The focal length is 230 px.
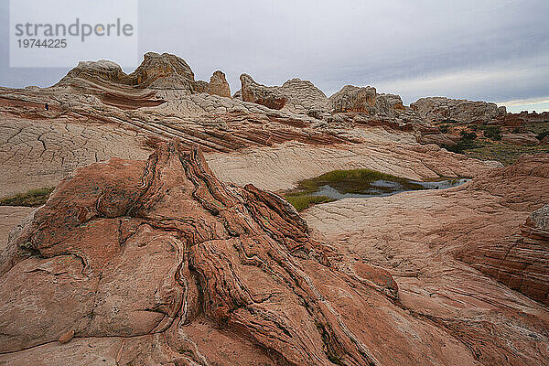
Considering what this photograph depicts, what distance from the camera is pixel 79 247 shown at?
153 inches

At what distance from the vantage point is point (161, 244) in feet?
13.2

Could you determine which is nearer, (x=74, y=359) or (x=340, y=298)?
(x=74, y=359)

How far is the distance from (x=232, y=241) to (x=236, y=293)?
3.97 feet

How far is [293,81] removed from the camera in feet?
164

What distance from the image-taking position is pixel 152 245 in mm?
3998

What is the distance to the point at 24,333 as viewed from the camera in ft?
8.97

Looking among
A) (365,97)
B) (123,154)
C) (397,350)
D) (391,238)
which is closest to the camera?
(397,350)

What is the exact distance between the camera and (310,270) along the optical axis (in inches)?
191

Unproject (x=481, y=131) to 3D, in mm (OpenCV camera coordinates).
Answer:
(43245, -10787, 48938)

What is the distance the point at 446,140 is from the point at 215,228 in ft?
162

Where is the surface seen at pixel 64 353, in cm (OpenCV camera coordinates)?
(-224, 182, 251)

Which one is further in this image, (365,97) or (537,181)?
(365,97)

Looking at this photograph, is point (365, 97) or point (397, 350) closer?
point (397, 350)

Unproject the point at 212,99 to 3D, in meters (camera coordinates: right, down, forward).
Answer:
(-8.90, -12.07, 33.81)

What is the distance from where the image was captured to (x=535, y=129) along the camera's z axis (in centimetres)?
4856

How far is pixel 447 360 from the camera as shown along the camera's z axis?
3500 millimetres

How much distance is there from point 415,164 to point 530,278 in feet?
77.5

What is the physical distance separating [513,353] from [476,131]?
199 ft

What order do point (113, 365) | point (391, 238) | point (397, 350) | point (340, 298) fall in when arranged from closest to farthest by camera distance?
point (113, 365) → point (397, 350) → point (340, 298) → point (391, 238)

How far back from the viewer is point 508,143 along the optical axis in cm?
3991

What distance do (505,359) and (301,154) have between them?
22.8 metres

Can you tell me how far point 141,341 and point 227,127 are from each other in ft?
84.8
